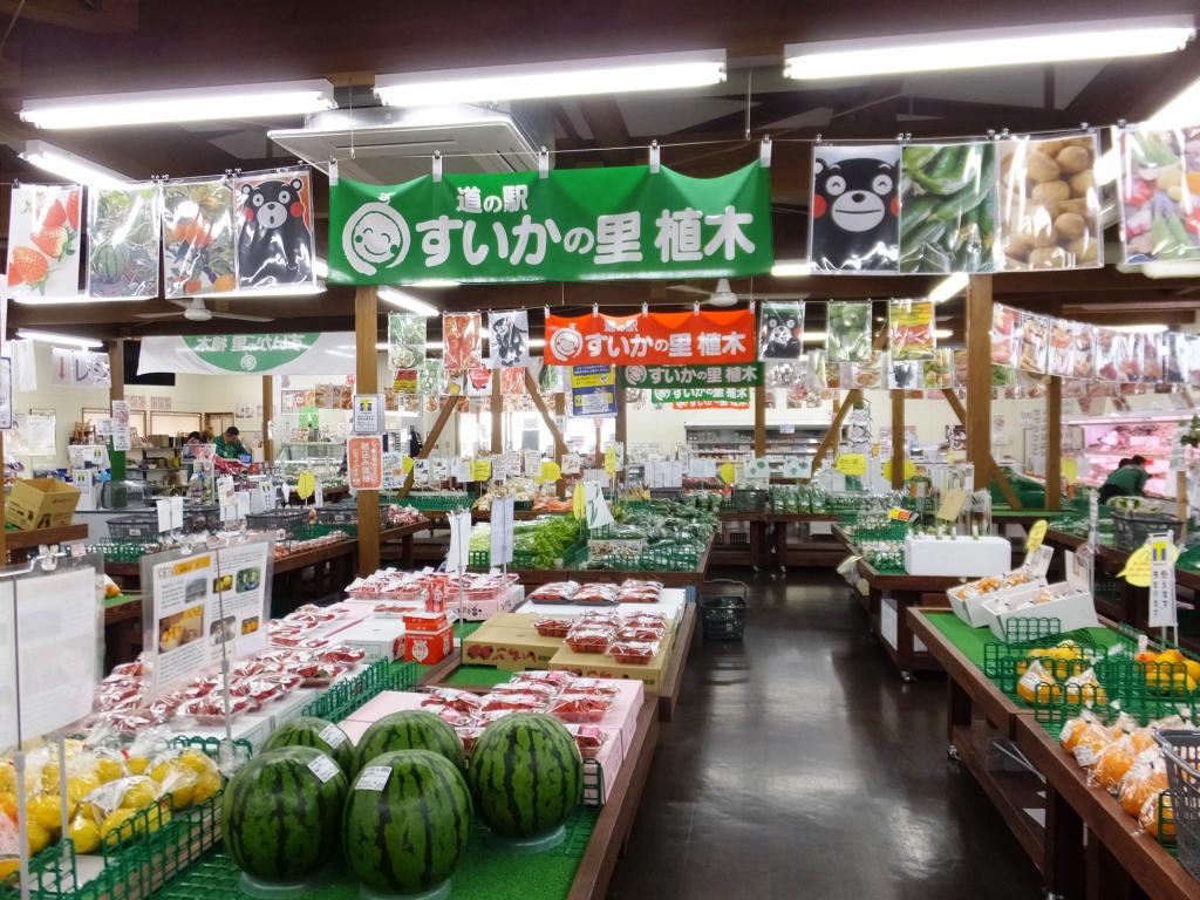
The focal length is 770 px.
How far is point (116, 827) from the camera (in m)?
1.703
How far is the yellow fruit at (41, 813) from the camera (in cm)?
171.8
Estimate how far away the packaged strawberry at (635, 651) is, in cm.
312.1
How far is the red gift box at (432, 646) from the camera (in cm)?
334.8
